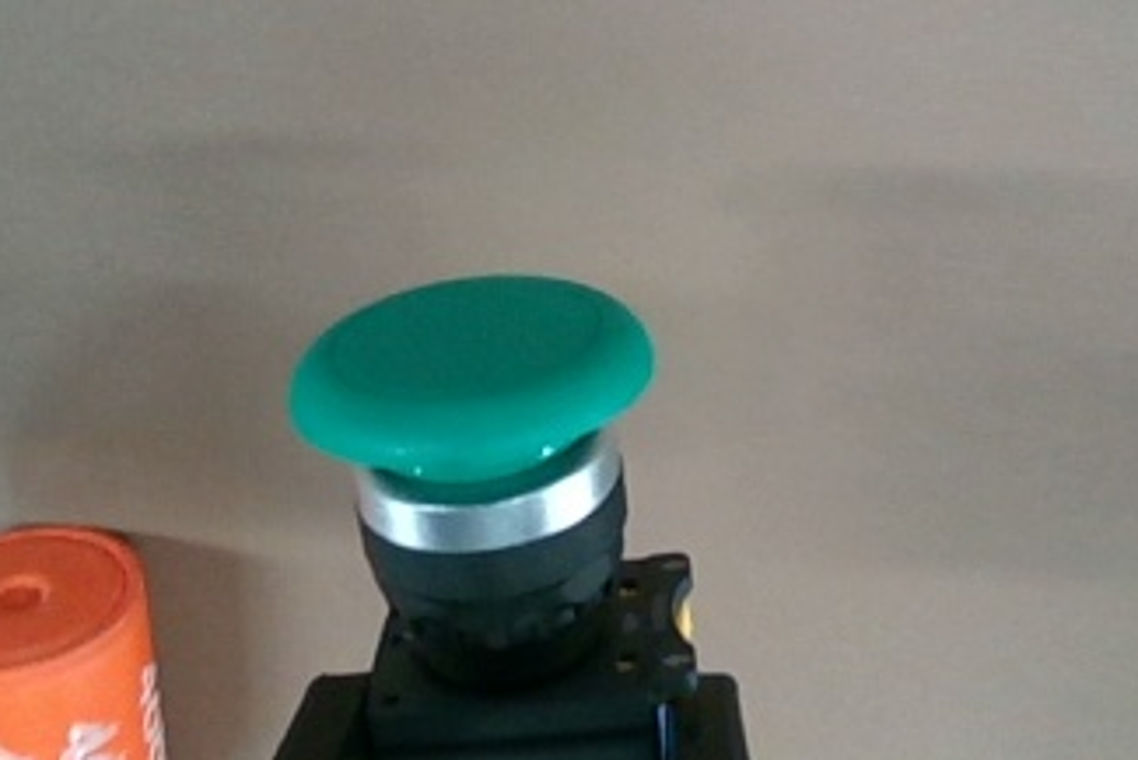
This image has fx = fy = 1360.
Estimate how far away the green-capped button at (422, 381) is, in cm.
14.2
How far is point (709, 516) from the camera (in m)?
0.27
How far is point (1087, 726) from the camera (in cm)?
28.5
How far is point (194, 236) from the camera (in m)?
0.25
